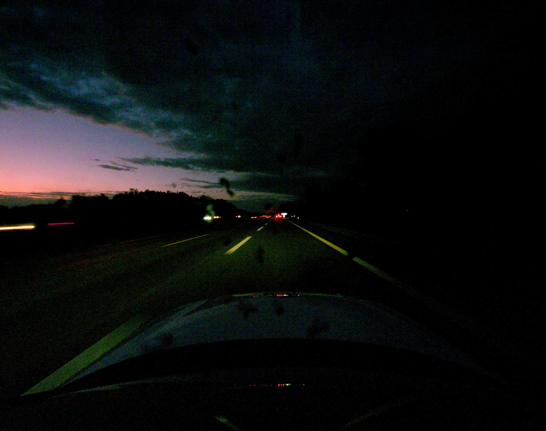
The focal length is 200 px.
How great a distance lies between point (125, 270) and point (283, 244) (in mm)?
6436

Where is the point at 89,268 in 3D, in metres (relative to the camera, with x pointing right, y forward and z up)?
(-5.54, 6.05, -1.59)

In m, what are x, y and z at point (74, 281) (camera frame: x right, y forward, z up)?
(-4.85, 4.91, -1.60)

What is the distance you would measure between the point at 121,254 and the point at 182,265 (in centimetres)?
392

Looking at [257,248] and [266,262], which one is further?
[257,248]

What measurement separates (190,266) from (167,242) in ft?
22.6

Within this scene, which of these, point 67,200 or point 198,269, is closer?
point 198,269

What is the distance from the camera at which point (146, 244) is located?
11194mm

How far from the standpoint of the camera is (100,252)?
9030mm

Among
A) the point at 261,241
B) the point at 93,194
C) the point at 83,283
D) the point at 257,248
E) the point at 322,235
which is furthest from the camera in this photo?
the point at 93,194

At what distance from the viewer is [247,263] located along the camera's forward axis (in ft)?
21.2

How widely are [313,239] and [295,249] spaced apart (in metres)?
3.50

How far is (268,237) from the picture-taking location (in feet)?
45.0

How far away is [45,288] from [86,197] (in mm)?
91362

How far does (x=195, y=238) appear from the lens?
534 inches

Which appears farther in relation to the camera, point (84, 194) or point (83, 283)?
point (84, 194)

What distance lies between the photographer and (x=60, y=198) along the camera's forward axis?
7470 centimetres

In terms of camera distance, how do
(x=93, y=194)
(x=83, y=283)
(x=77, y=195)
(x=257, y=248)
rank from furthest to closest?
(x=77, y=195), (x=93, y=194), (x=257, y=248), (x=83, y=283)

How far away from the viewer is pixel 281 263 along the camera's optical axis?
250 inches

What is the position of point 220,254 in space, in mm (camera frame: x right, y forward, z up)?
(-2205, 7929, -1539)

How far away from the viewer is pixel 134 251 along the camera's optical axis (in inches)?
354

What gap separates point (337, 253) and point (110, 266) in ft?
24.9

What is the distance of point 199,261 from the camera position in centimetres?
692
